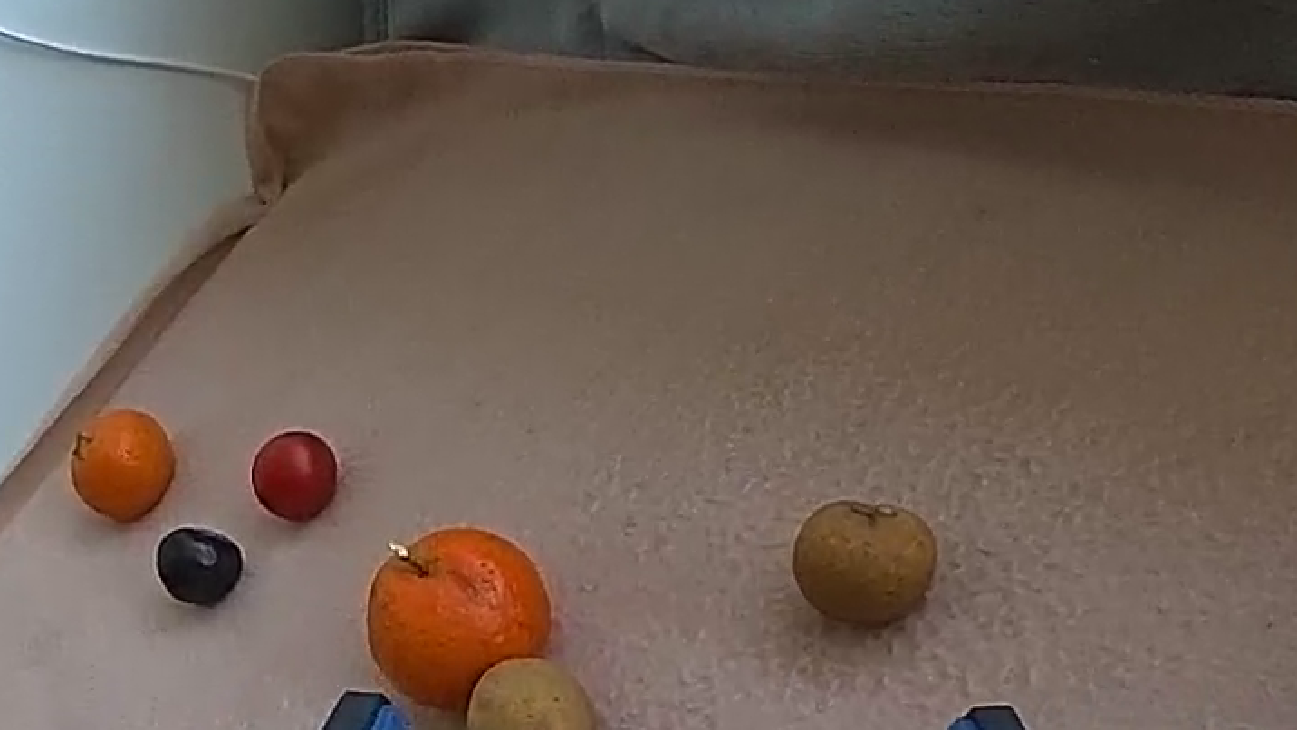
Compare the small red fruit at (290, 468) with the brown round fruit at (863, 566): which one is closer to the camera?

The brown round fruit.

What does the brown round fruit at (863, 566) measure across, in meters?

Roughly 0.028 meters.

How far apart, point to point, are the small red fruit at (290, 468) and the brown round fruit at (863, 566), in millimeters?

Roughly 172 millimeters.

